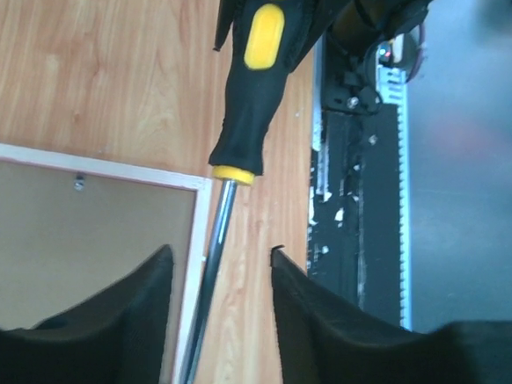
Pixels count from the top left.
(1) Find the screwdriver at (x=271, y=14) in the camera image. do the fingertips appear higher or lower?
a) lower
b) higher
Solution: a
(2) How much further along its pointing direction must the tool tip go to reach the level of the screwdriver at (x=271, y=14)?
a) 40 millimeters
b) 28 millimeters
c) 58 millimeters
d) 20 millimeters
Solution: c
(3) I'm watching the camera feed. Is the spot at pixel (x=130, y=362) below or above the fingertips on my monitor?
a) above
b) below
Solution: b
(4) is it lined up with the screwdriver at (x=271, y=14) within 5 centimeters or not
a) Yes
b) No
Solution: b
